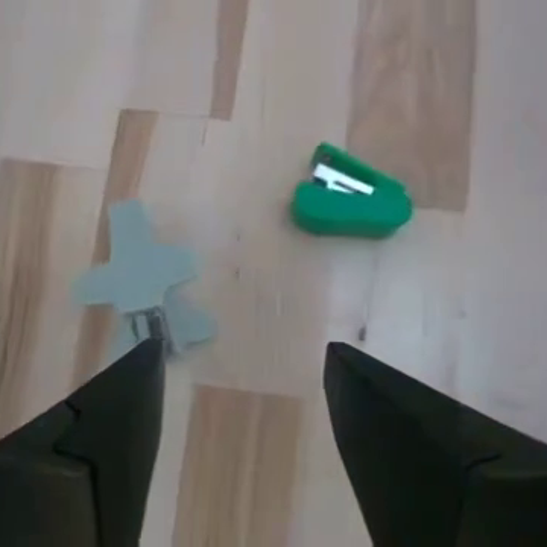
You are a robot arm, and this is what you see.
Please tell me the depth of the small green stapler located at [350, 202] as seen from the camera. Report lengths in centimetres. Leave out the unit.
16.6
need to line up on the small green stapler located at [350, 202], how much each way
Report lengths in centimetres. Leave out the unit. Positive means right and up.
[3.9, 2.1]
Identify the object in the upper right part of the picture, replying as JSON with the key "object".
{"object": "stapler"}
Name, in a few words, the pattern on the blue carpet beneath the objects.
It's a wood surface, not blue carpet.
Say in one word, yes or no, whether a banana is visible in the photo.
No
